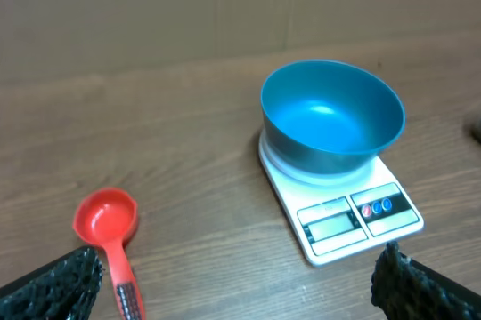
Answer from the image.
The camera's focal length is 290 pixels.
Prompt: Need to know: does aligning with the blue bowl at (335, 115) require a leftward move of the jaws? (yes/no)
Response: No

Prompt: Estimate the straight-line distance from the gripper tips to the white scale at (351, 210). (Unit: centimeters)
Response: 27.8 centimeters

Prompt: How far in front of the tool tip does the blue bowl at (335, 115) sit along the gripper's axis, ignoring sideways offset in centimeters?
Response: 32.7 centimeters

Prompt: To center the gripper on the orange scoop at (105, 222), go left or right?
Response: Left

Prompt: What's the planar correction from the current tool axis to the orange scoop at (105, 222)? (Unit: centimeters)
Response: 15.5 centimeters left / 13.5 centimeters down

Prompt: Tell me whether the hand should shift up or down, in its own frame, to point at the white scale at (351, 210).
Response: Down

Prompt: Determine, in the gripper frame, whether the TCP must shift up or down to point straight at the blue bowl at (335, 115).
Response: Down

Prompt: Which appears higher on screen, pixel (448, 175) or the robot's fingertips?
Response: Pixel (448, 175)

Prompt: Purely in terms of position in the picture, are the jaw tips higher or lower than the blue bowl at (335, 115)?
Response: Lower

